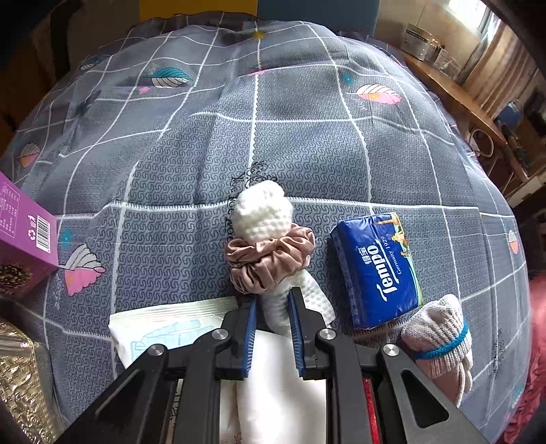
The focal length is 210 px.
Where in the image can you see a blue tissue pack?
[379, 269]

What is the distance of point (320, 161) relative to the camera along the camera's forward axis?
0.17 metres

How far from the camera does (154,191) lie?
150 mm

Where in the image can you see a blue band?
[449,346]

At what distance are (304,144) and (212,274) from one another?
0.440 feet

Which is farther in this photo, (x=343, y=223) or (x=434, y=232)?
(x=434, y=232)

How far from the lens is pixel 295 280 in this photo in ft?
0.38

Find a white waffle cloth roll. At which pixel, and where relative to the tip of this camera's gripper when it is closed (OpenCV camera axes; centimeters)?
(263,211), offset (-0.5, -5.1, -1.7)

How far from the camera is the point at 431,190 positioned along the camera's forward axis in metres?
0.18

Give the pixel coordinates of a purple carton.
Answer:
[24,235]

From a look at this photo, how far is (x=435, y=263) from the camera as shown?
15.3 cm

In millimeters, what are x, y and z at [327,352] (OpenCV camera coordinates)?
(22, 44, 70)

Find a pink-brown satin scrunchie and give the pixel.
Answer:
(269, 255)

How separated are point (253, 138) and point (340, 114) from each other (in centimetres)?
10.1

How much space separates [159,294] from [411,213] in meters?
0.23

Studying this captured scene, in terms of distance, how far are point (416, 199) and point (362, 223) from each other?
0.324 ft

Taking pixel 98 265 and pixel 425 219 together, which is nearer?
pixel 98 265

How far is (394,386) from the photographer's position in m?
0.04

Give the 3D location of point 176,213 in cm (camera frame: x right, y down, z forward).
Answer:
(-7.2, -1.9, 14.8)

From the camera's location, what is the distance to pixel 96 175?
0.15 metres

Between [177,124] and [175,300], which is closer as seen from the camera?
[175,300]

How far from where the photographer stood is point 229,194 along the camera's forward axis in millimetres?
155

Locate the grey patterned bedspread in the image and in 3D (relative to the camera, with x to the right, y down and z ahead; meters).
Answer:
[170, 170], at (-0.085, -0.058, 0.157)
